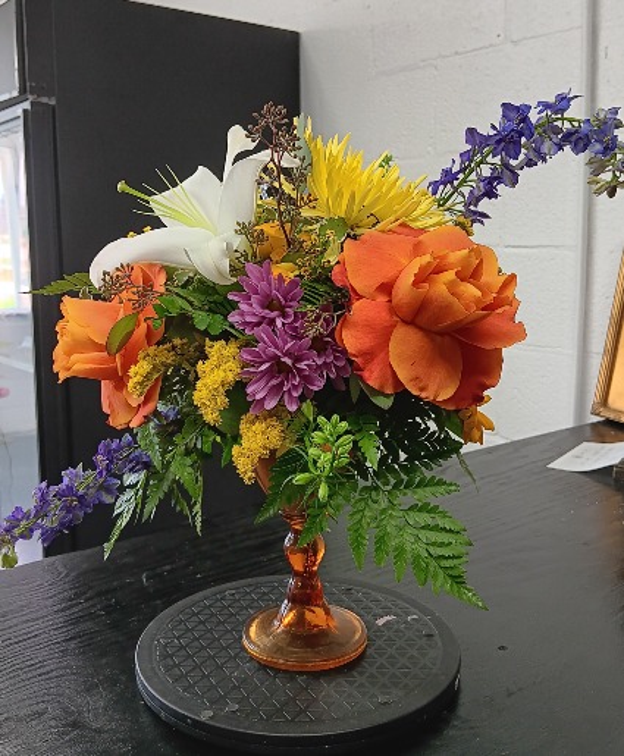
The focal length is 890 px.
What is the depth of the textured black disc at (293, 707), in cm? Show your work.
Edges: (134, 666), (461, 666)
Actual size ≈ 23.0 cm
Size in the image = 461 - 134 = 327 px
Depth = focal length × actual size / size in the image = 890 × 23.0 / 327 = 62.6 cm
